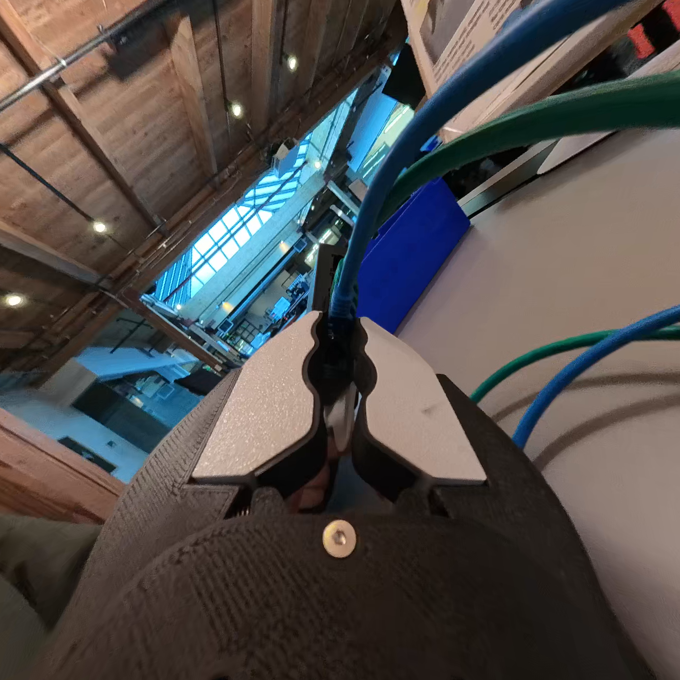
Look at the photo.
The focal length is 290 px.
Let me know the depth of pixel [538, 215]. Approximately 0.315 m
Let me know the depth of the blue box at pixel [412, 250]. Approximately 0.429 m
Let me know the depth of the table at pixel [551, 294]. Approximately 0.209 m
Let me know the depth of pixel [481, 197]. Approximately 0.557 m
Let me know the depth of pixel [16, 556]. Approximately 0.273 m
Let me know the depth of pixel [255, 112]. Approximately 4.744 m
